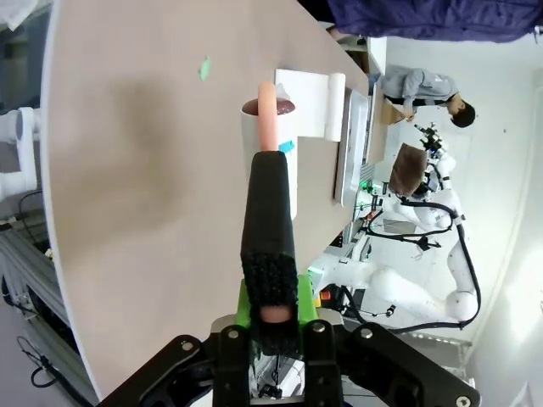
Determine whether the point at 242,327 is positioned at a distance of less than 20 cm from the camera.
yes
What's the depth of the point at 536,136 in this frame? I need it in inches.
Close to 108.2 in.
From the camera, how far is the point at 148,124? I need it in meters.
Looks like 0.247 m.
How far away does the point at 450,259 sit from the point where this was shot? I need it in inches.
About 42.3 in from the camera.
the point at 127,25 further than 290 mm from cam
no
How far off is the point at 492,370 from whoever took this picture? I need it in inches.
I'd say 103.2 in.
